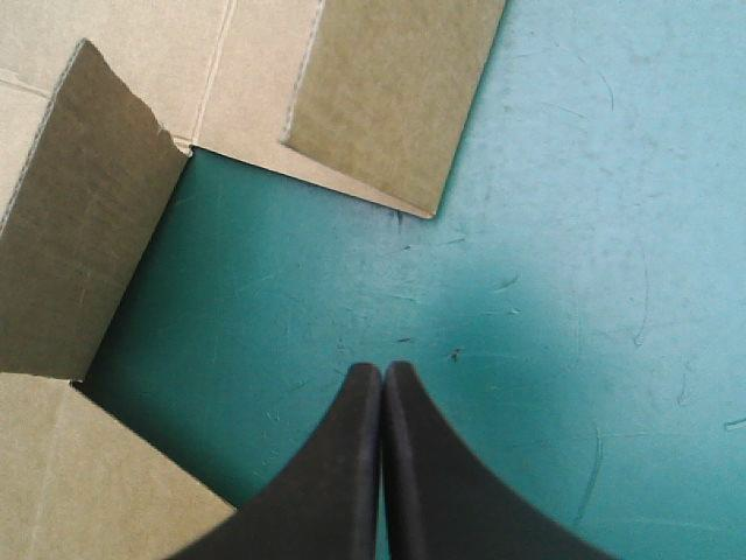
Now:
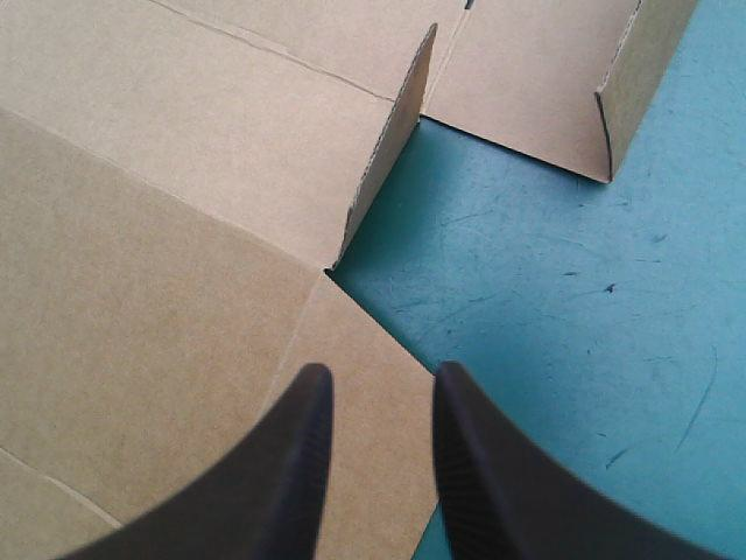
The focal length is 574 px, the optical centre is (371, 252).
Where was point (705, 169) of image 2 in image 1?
[559, 182]
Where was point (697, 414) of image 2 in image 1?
[581, 515]
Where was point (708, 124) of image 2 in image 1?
[556, 119]
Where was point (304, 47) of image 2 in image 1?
[36, 69]
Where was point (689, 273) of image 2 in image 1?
[552, 325]
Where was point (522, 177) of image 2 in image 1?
[331, 217]
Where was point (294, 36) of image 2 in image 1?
[22, 57]
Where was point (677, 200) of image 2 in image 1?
[527, 227]
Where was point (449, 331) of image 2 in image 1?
[260, 435]
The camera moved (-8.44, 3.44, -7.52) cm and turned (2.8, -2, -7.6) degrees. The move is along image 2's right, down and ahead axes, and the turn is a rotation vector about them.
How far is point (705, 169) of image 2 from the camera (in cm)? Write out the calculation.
In image 1: (559, 182)
Lens distortion: small
Corrected for the turn = (559, 182) rotated by (-2.8, 2, 7.6) degrees = (587, 237)
Shift in x = 587 − 705 = -118 px
Pixels from centre = 587 − 371 = 216 px
Depth = (focal length × move right − pixels from centre × move ahead) ÷ shift = (574 × (-8.44) − 216 × (-7.52)) ÷ (-118) = (-4844.56 − (-1624.32)) ÷ (-118) = -3220.24 ÷ (-118) = 27.3 cm
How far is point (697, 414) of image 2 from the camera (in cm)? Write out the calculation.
In image 1: (581, 515)
Lens distortion: small
Corrected for the turn = (581, 515) rotated by (-2.8, 2, 7.6) degrees = (569, 581)
Shift in y = 581 − 414 = 167 px
Pixels from centre = 581 − 252 = 329 px
Depth = (focal length × move down − pixels from centre × move ahead) ÷ shift = (574 × 3.44 − 329 × (-7.52)) ÷ 167 = (1974.56 − (-2474.08)) ÷ 167 = 4448.64 ÷ 167 = 26.6 cm
